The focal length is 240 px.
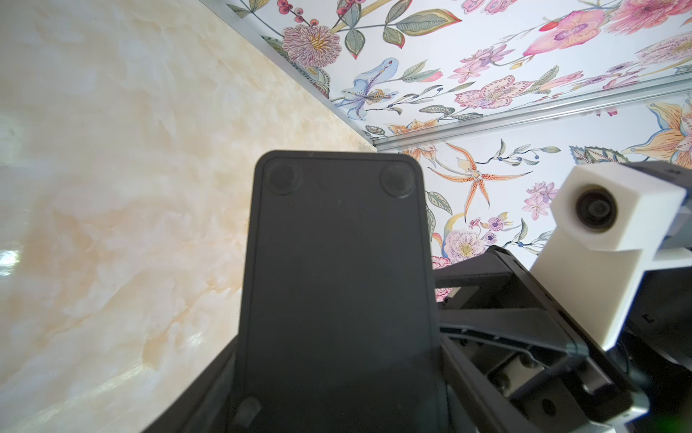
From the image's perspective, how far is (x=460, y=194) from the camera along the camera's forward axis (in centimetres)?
71.5

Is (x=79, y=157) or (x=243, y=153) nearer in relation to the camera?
(x=79, y=157)

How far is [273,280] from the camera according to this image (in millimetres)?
79

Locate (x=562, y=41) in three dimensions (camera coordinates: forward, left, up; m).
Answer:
(0.382, -0.347, 0.250)

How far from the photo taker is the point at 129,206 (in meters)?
0.152

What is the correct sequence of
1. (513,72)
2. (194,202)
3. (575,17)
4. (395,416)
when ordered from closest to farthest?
(395,416) < (194,202) < (575,17) < (513,72)

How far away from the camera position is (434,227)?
0.743 meters

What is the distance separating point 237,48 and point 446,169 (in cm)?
64.0

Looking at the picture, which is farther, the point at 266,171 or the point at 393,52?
the point at 393,52

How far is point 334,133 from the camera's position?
0.452 m

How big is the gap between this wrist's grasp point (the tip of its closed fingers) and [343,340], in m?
0.022

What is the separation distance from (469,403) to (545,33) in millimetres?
492

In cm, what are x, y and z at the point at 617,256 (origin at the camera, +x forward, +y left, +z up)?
(11.1, -12.6, -1.9)

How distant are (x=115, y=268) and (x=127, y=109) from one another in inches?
3.67

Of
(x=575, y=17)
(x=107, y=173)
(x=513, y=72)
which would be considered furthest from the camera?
(x=513, y=72)

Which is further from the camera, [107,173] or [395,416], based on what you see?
[107,173]

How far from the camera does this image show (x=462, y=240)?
713 mm

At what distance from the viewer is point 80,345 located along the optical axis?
0.417 feet

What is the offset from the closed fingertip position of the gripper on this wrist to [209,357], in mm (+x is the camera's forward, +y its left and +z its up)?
(96, 105, -58)

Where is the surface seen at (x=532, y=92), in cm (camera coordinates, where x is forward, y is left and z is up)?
(54.8, -42.9, 25.0)

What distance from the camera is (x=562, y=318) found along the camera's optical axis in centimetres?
12.6

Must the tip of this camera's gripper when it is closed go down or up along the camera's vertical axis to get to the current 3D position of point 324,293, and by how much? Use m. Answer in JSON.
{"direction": "up", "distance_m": 0.025}

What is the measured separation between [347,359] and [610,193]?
128mm

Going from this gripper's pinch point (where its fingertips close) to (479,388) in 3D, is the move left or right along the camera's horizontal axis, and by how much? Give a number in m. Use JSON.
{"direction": "right", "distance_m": 0.038}

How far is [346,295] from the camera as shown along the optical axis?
0.080m

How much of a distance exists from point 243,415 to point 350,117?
0.594 m

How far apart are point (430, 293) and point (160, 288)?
0.576 ft
